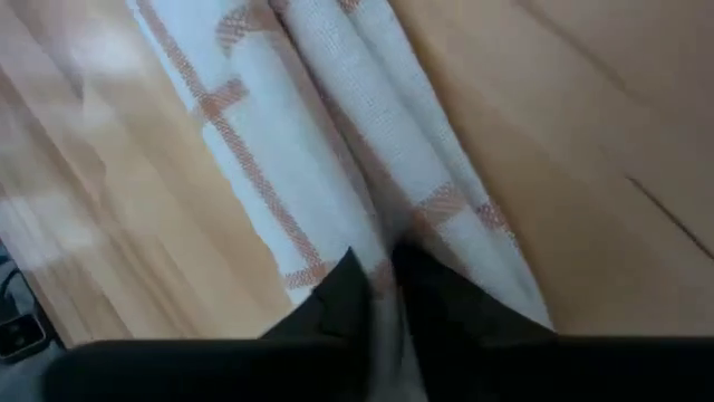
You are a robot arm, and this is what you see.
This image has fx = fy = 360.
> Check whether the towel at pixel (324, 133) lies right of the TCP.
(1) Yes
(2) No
2
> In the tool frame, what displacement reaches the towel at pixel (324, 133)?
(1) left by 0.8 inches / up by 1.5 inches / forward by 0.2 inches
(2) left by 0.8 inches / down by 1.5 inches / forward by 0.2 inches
1
